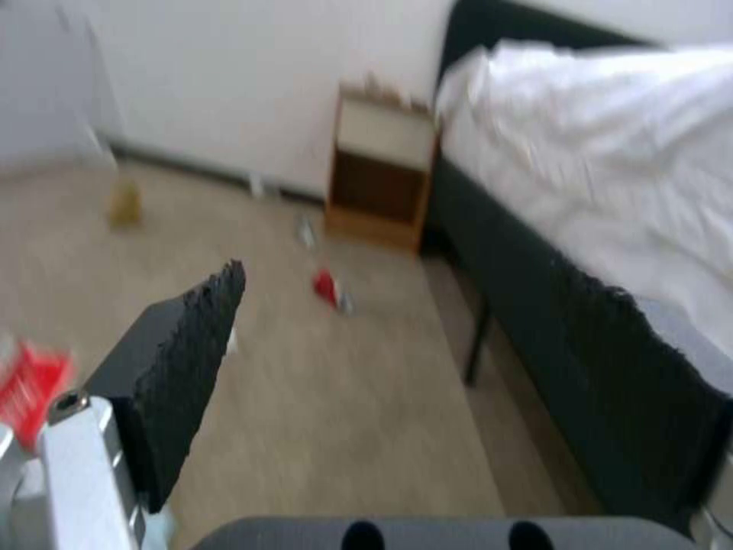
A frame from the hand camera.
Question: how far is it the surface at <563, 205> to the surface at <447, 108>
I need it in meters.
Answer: 0.792 meters or so.

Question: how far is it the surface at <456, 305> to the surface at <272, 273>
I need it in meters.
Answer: 0.598 meters or so.

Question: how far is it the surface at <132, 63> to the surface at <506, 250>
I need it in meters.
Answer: 1.701 meters or so.

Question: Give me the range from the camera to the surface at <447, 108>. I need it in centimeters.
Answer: I'd say 128.9 centimeters.

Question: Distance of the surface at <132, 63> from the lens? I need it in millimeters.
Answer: The camera is 1613 millimeters from the surface at <132, 63>.

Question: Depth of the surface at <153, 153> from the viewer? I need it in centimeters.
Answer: Somewhere near 170.9 centimeters.

